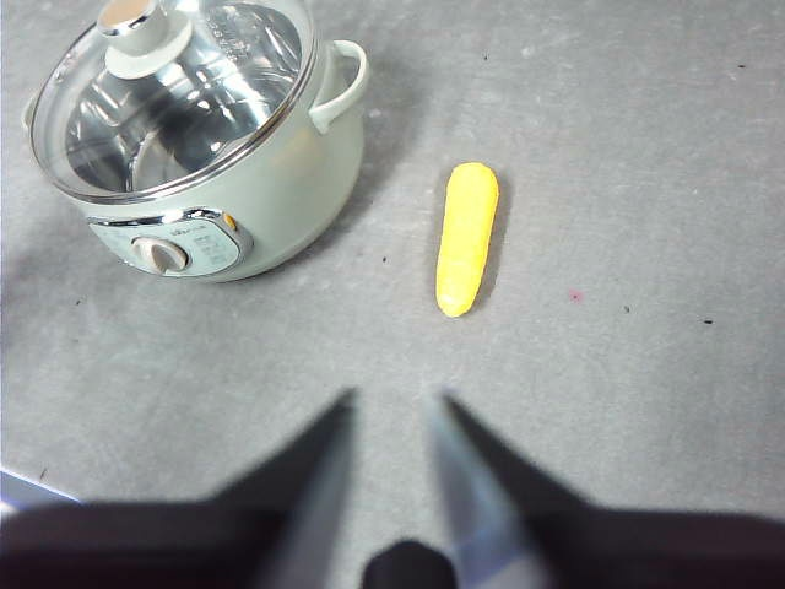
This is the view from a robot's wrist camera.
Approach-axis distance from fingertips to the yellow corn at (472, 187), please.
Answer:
329 millimeters
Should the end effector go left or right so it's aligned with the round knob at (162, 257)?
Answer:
Left
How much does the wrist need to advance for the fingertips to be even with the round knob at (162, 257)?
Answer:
282 millimeters
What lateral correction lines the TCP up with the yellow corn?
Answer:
Right by 55 millimeters
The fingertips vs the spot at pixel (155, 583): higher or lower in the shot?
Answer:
Higher
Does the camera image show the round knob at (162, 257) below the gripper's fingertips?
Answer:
No
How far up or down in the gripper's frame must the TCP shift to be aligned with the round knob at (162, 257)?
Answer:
Down by 50 millimeters
